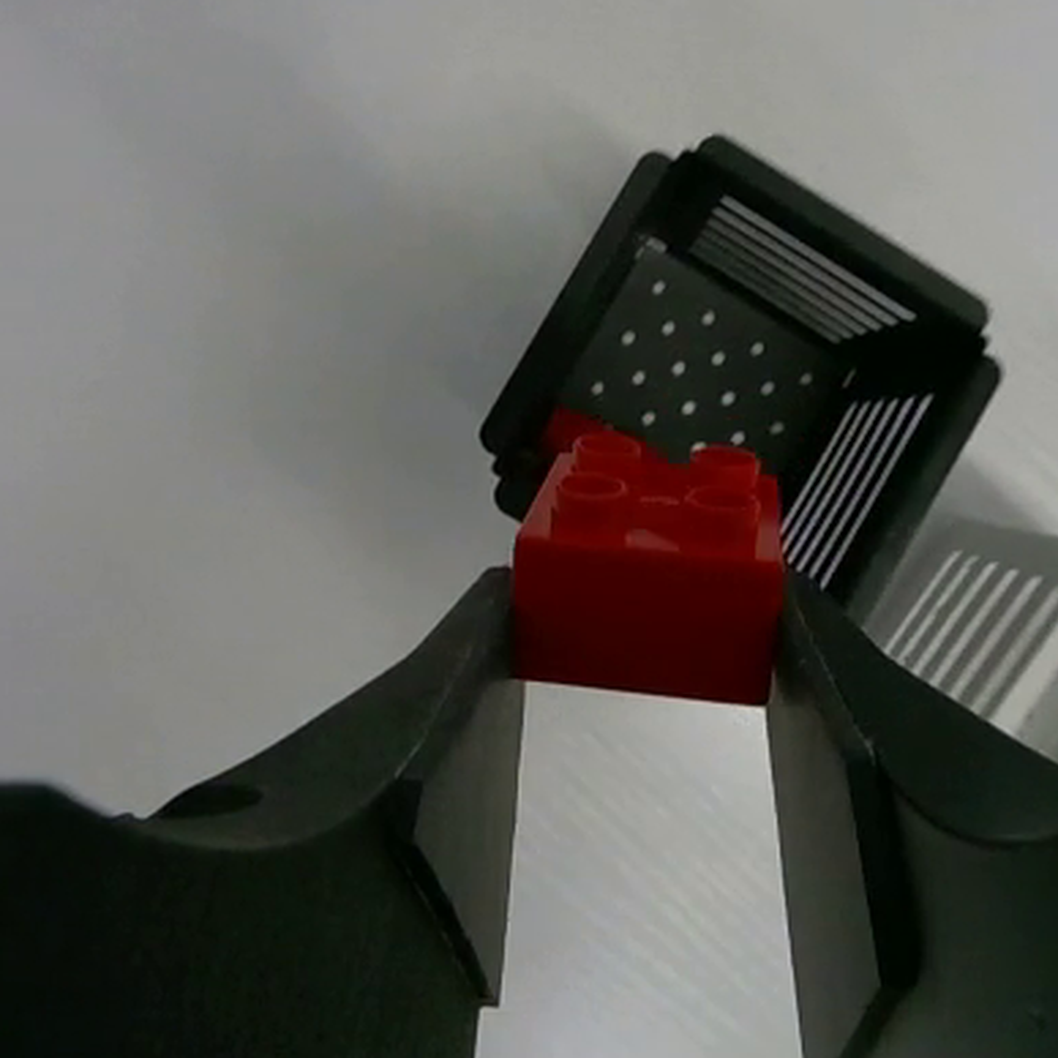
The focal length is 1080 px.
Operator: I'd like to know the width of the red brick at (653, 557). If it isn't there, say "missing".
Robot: ~31 mm
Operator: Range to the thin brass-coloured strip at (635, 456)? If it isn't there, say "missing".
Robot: missing
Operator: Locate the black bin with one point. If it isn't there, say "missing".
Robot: (868, 478)
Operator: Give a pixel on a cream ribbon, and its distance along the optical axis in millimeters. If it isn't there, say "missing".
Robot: missing
